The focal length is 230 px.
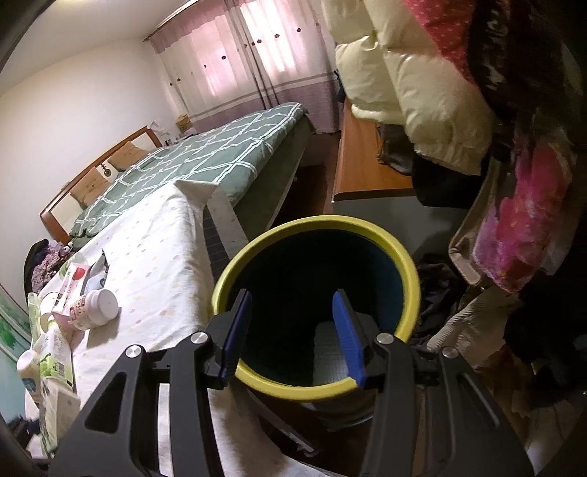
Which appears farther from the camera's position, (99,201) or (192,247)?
(99,201)

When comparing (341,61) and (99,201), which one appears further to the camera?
(99,201)

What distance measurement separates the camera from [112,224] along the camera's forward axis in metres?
0.40

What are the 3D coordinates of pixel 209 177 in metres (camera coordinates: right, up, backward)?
(-0.370, 0.285, -0.954)

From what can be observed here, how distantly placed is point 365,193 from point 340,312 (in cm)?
50.0

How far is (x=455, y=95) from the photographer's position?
123mm

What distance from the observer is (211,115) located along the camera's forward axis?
275.8cm

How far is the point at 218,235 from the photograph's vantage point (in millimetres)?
562

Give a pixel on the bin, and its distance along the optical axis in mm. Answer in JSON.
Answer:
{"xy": [316, 301], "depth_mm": 375}

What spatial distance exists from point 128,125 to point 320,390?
3363 mm

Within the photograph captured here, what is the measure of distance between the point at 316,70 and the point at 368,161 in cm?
224.1

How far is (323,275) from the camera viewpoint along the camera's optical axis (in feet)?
1.14

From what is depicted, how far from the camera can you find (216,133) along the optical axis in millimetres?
1859

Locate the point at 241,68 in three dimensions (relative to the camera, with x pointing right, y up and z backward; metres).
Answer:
(-0.639, 2.196, -2.231)

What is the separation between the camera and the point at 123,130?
2.07 meters

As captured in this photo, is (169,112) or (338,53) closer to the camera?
(338,53)

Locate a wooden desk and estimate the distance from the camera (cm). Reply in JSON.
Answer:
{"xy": [363, 161], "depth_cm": 65.7}

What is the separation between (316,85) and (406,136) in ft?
7.57

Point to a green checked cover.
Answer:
(206, 154)

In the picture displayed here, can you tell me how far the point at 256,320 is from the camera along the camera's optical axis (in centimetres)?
29.8

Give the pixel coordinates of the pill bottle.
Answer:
(95, 306)
